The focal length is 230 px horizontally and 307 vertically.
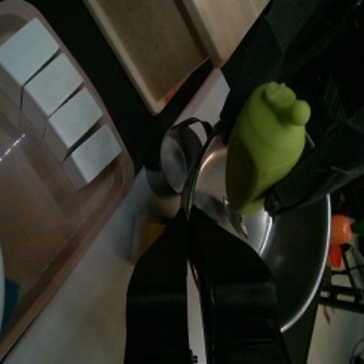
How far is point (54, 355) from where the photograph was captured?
0.180 m

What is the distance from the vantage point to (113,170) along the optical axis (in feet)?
0.722

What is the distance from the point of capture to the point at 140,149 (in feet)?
0.806

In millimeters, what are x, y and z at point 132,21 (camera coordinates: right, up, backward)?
(-46, 112, -215)

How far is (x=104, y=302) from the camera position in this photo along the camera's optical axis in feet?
0.675

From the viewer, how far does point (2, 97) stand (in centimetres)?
17.6

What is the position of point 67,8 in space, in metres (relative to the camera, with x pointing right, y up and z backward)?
(-0.108, 0.124, -0.219)

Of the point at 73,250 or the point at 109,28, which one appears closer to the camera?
the point at 73,250

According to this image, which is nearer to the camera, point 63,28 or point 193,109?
point 63,28

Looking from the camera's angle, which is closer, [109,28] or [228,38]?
[228,38]

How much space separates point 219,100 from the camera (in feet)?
1.030

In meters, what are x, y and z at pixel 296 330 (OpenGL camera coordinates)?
(0.188, -0.183, -0.378)

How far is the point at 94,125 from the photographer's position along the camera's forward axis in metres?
0.186

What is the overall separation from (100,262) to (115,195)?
0.046m

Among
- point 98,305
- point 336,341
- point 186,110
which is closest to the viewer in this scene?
point 98,305

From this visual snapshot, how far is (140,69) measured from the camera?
242 mm

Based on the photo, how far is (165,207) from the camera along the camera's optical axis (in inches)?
9.88

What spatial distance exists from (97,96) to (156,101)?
0.066 m

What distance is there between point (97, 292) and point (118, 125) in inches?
4.72

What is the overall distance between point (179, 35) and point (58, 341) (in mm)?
209

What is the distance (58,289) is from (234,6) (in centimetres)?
22.0

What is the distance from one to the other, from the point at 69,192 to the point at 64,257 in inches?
1.60

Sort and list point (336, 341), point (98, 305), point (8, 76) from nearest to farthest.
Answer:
point (8, 76)
point (98, 305)
point (336, 341)
